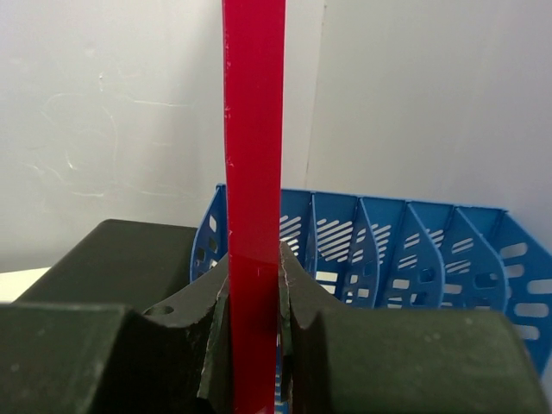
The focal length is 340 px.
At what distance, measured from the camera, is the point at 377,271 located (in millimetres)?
278

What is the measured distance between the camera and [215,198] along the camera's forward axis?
35.1 cm

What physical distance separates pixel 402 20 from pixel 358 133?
18.8 centimetres

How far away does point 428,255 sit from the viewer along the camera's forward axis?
30.5 centimetres

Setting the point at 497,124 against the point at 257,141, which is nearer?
the point at 257,141

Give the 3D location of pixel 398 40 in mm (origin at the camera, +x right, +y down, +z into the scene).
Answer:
(179, -252, 492)

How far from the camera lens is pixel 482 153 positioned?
1.250ft

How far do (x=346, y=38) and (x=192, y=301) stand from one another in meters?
0.643

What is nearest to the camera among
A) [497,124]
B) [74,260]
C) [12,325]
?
[12,325]

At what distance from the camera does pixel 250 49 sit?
0.068m

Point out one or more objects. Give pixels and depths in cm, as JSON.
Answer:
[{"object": "rack", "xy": [414, 250], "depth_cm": 33.7}, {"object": "folder", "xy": [254, 172], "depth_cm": 7.7}]

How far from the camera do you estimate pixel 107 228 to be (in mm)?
498

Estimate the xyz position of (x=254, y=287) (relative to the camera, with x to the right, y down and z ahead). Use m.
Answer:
(-0.006, 0.020, 0.088)

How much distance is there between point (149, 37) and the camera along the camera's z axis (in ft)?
1.926

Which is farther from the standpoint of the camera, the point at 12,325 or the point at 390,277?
the point at 390,277

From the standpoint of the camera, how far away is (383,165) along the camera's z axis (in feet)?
1.810

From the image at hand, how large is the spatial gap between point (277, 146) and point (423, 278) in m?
0.289

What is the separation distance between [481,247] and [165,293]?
335 mm
